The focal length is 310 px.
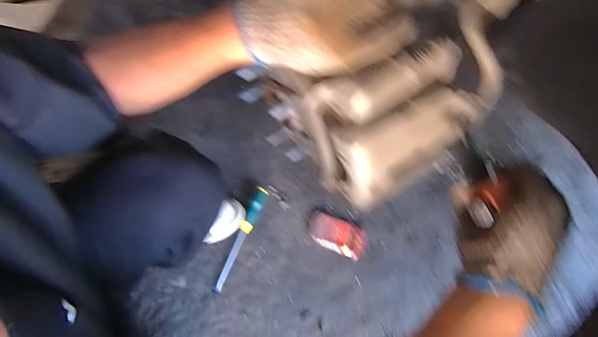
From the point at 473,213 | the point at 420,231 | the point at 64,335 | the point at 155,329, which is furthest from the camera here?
the point at 420,231

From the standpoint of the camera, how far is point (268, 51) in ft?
0.839

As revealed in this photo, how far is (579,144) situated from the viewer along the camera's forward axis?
1.461ft

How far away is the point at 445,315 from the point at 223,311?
1.716 feet

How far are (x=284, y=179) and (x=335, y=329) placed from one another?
14.10 inches

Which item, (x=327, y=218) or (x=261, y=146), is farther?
(x=261, y=146)

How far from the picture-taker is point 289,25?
240 mm

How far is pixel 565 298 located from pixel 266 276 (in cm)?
51.9

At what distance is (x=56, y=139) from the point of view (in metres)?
0.277

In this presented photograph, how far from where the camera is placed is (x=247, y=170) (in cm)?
77.8

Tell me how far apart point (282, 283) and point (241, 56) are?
0.555 metres

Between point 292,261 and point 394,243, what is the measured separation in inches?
9.64

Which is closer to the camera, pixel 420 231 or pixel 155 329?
pixel 155 329

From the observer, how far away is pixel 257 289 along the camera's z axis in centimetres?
68.8

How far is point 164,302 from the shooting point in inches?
26.47

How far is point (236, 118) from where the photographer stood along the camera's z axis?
84.0 centimetres

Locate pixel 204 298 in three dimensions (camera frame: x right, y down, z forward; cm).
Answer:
(-20.7, 28.5, 67.8)

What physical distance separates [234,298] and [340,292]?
23.4 cm

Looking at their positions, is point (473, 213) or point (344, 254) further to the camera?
point (344, 254)

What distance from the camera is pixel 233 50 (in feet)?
0.868

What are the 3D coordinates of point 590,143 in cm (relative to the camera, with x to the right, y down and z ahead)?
(40.8, -3.4, 43.4)

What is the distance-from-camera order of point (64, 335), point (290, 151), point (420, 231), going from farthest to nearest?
point (420, 231)
point (290, 151)
point (64, 335)

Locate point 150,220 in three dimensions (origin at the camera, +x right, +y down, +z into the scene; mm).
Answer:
(-150, 53, 312)
